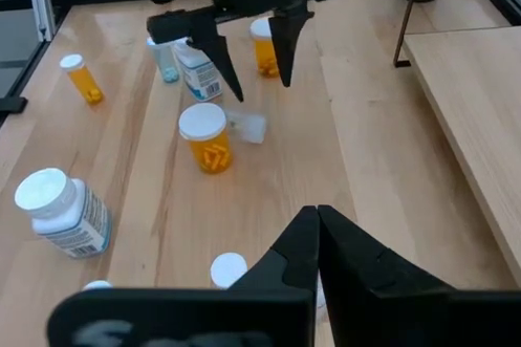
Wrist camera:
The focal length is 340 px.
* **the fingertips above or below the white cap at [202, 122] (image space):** Below
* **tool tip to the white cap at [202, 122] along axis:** 22.2 cm
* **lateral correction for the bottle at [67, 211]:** Left
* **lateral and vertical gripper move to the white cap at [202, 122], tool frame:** Left by 8.8 cm, then down by 2.5 cm
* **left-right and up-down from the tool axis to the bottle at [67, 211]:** Left by 18.6 cm, then down by 8.0 cm
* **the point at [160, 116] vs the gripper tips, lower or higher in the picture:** Higher
